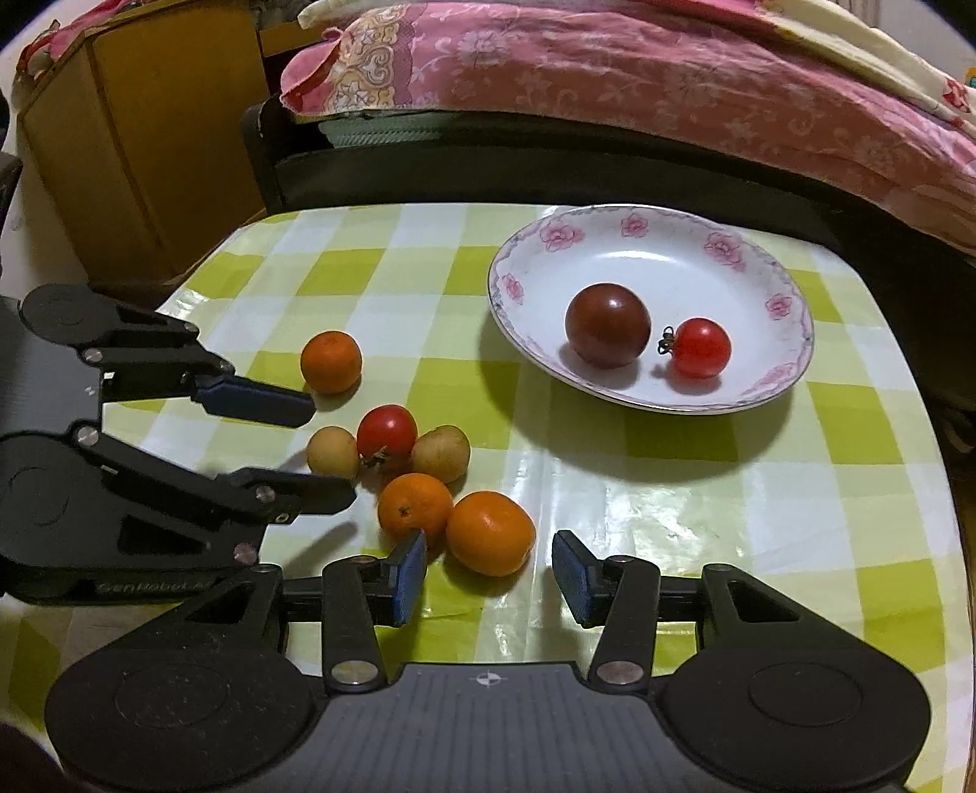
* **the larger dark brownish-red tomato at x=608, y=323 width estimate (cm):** 4.1
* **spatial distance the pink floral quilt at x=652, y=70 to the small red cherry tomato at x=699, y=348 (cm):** 22.9
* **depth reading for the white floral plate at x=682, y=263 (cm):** 26.4
